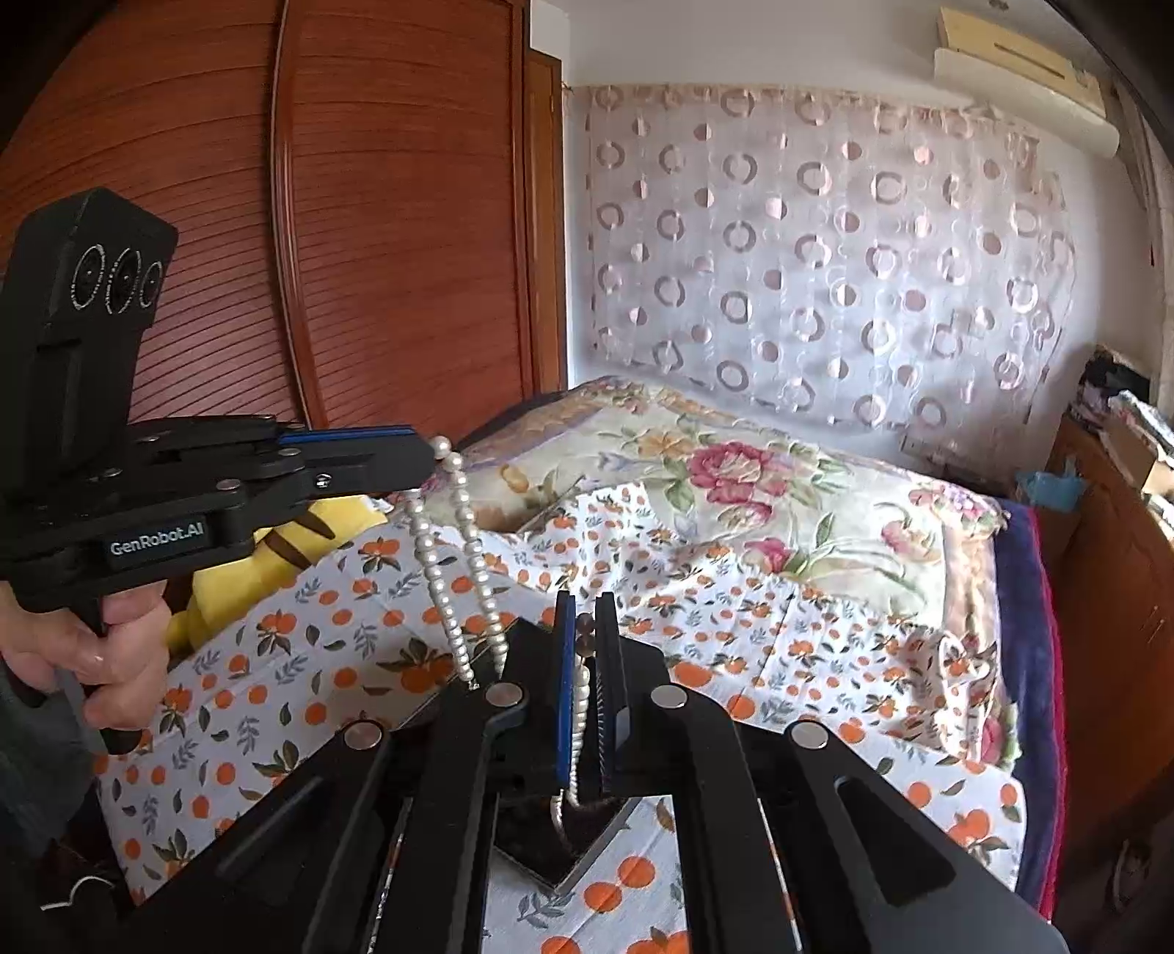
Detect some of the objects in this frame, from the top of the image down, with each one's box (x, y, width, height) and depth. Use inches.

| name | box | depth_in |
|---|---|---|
| floral blanket | [464, 377, 553, 390] | 31.8 |
| floral blanket | [484, 484, 509, 278] | 24.4 |

